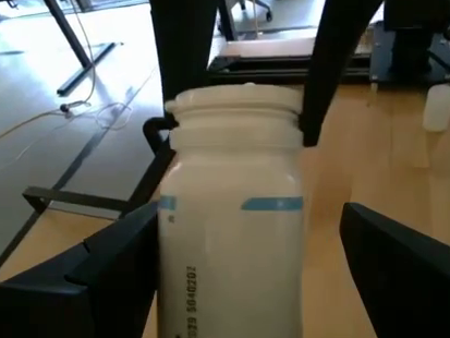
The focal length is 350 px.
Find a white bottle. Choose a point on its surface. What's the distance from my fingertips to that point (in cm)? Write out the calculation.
Where the fingertips would meet: at (256, 218), depth ≈ 11.0 cm
White bottle: at (232, 202), depth ≈ 8.1 cm
Forward = object depth - fingertip depth = 8.1 - 11.0 = -2.9 cm
Right of the fingertips ≈ -0.8 cm
Down from the fingertips ≈ -0.9 cm
Total distance = √(forward² + right² + down²) = √((-2.9)² + (-0.8)² + (-0.9)²) = 3.1 cm
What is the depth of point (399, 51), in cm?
58.3
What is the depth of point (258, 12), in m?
2.763
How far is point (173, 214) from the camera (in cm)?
8.6
